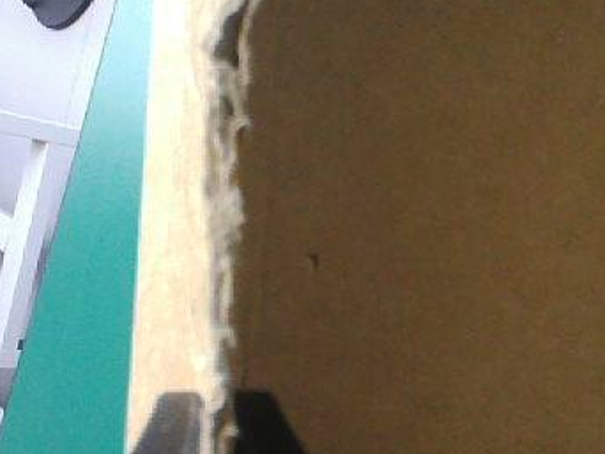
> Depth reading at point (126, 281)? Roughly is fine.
20 inches
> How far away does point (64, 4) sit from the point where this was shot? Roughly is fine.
89 inches
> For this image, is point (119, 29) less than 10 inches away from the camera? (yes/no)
no
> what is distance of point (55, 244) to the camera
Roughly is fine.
22 inches
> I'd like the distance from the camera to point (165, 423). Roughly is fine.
4 inches
